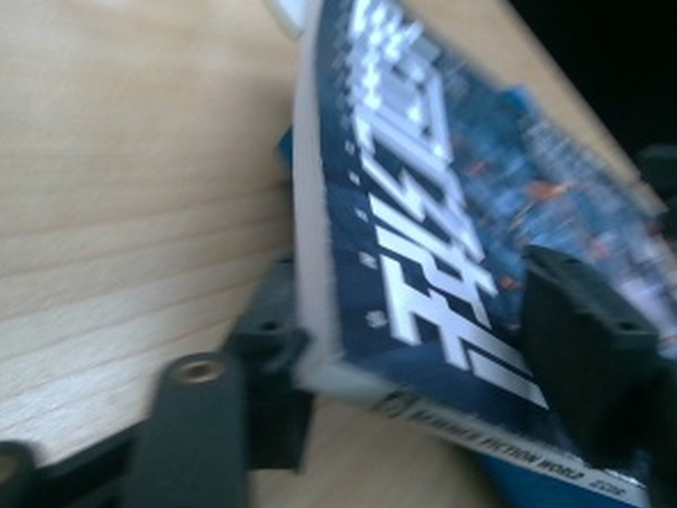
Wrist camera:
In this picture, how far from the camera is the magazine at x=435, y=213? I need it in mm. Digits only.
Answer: 121
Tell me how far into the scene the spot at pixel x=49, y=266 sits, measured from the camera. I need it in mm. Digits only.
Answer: 131
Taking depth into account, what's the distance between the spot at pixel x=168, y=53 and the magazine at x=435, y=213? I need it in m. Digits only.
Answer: 0.134
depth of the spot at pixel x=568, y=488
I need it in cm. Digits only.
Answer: 14.8
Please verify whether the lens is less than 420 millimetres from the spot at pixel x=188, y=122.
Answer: Yes.
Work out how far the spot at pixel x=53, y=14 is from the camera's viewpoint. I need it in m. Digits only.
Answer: 0.175
